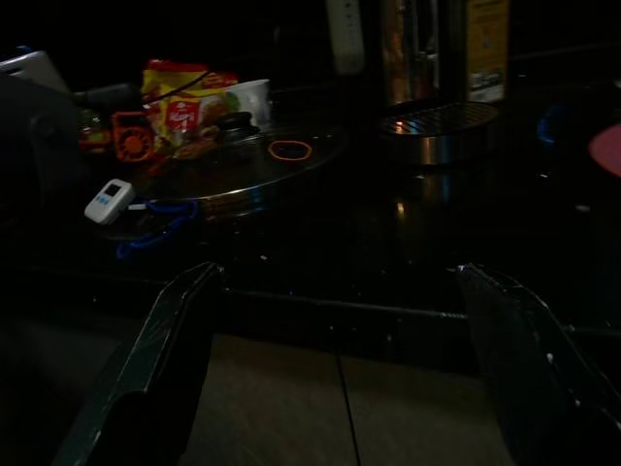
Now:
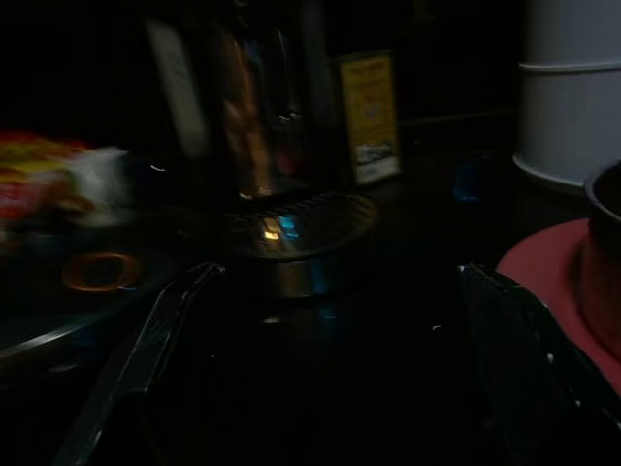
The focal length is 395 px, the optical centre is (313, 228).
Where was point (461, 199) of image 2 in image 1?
[565, 113]
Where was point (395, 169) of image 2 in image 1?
[501, 96]
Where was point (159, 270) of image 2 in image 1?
[328, 153]
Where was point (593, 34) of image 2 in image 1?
out of view
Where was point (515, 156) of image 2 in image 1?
[616, 81]
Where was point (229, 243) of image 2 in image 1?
[387, 131]
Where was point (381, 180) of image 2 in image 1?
[489, 104]
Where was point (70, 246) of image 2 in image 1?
[256, 138]
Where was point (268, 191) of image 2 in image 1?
[408, 100]
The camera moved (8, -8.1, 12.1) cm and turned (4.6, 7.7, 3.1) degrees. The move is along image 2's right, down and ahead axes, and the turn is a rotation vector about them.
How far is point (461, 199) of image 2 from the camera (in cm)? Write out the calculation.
Same point in image 1: (565, 113)
Lens distortion: small
With the camera's turn undone = (565, 113) rotated by (-4.6, -7.7, -3.1) degrees = (487, 143)
Parallax in y = 143 − 199 = -56 px
Pixels from centre = 143 − 228 = -85 px
Depth = (focal length × move down − pixels from centre × move ahead) ÷ parallax = (395 × (-8.1) − (-85) × 12.1) ÷ (-56) = (-3199.5 − (-1028.5)) ÷ (-56) = -2171 ÷ (-56) = 38.8 cm
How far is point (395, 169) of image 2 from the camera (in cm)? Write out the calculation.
Same point in image 1: (501, 96)
Lens distortion: small
With the camera's turn undone = (501, 96) rotated by (-4.6, -7.7, -3.1) degrees = (430, 128)
Parallax in y = 128 − 169 = -41 px
Pixels from centre = 128 − 228 = -100 px
Depth = (focal length × move down − pixels from centre × move ahead) ÷ parallax = (395 × (-8.1) − (-100) × 12.1) ÷ (-41) = (-3199.5 − (-1210)) ÷ (-41) = -1989.5 ÷ (-41) = 48.5 cm
